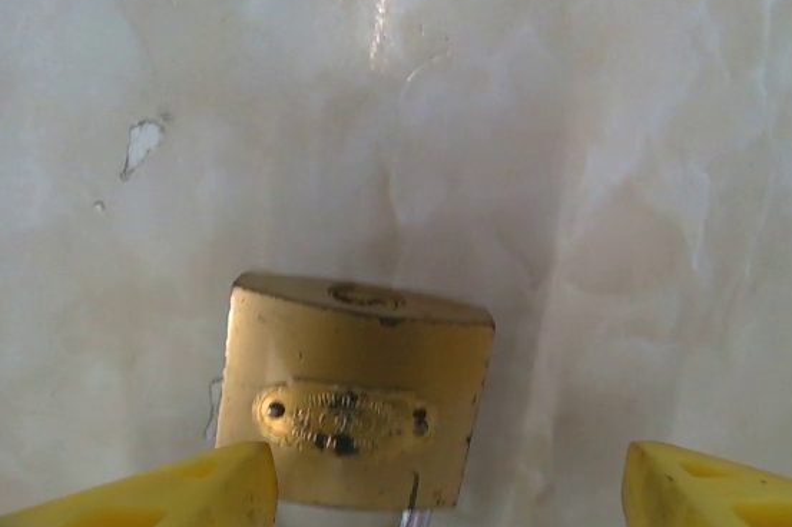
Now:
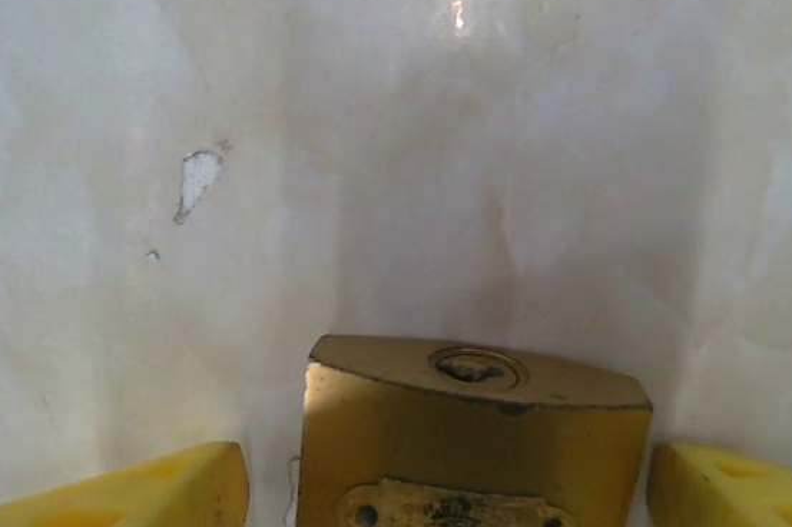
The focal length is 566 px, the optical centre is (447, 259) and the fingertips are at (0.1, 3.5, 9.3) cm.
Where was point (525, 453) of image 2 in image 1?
[399, 356]
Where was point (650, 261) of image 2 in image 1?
[499, 221]
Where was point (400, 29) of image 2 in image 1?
[312, 36]
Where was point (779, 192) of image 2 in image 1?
[591, 175]
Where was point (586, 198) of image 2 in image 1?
[451, 172]
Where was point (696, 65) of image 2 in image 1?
[531, 78]
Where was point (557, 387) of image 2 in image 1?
[425, 310]
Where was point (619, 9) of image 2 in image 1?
[476, 34]
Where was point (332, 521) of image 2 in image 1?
[248, 416]
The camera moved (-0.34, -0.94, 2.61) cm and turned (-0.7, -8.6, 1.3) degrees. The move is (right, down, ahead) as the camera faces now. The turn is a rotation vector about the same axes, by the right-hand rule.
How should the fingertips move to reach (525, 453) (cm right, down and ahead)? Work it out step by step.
Match in image 1: (399, 356)
Lens distortion: small
Without the rotation = (399, 356) rotated by (0.7, 8.6, -1.3) degrees = (486, 349)
Disparity in y = 349 - 453 = -104 px
Pixels from centre = 349 - 259 = 90 px
Depth = (focal length * move down - pixels from centre * move ahead) / disparity = (566 * (-0.94) - 90 * 2.61) / (-104) = (-532.04 - 234.9) / (-104) = -766.94 / (-104) = 7.4 cm
Right of the camera = (x - centre x) * depth / focal length = (525 - 447) * 7.4 / 566 = 1.0 cm
Down from the camera = (y - centre y) * depth / focal length = (453 - 259) * 7.4 / 566 = 2.5 cm
Offset = (right, down, depth) - fingertips = (1.0, 2.5, 7.4) - (0.1, 3.5, 9.3) = (0.9, -1.0, -1.9) cm
Is that point where the fingertips would close? maybe
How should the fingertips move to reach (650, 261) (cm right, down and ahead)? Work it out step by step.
Match in image 1: (499, 221)
Lens distortion: small
Without the rotation = (499, 221) rotated by (0.7, 8.6, -1.3) degrees = (586, 211)
Disparity in x = 586 - 650 = -64 px
Pixels from centre = 586 - 447 = 139 px
Depth = (focal length * move right - pixels from centre * move ahead) / disparity = (566 * (-0.34) - 139 * 2.61) / (-64) = (-192.44 - 362.79) / (-64) = -555.23 / (-64) = 8.7 cm
Right of the camera = (x - centre x) * depth / focal length = (650 - 447) * 8.7 / 566 = 3.1 cm
Down from the camera = (y - centre y) * depth / focal length = (261 - 259) * 8.7 / 566 = 0.0 cm
Offset = (right, down, depth) - fingertips = (3.1, 0.0, 8.7) - (0.1, 3.5, 9.3) = (3.0, -3.5, -0.6) cm
Is that point where the fingertips would close? no
